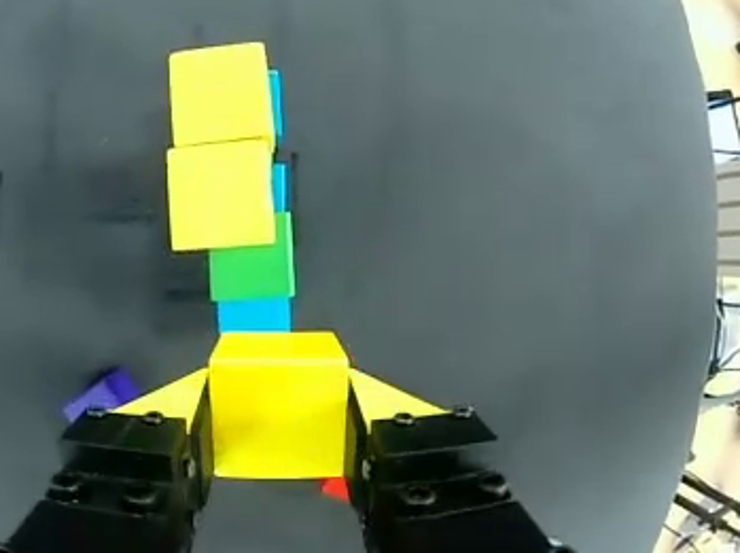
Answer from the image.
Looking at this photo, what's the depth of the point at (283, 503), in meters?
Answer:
approximately 0.225 m
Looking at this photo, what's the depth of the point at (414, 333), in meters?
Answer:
approximately 0.231 m
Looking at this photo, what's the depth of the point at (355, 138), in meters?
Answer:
approximately 0.216 m
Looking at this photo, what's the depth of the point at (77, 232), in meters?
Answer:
approximately 0.191 m
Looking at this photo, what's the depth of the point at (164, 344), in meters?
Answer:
approximately 0.205 m
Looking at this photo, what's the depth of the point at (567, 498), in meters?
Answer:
approximately 0.266 m
